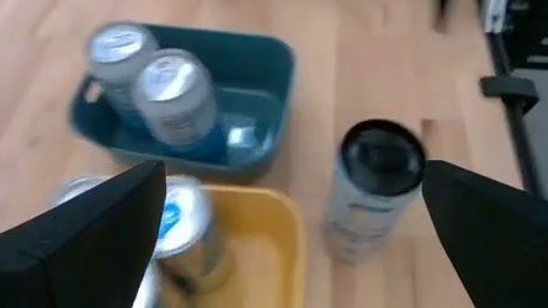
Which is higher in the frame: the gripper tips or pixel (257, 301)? the gripper tips
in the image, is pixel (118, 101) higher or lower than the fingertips higher
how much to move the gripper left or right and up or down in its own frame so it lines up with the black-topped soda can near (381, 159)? right: 2.4 inches, then down: 2.3 inches
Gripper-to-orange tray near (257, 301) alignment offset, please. left: 0.7 inches, then down: 8.5 inches
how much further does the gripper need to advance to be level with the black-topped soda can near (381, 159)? ~4.9 inches
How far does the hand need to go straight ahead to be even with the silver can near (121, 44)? ~10.2 inches
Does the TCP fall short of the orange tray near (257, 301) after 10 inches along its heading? no
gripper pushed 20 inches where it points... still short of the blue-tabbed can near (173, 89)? no
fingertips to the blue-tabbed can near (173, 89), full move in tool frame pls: left: 3.4 inches, then down: 1.6 inches, then forward: 8.4 inches
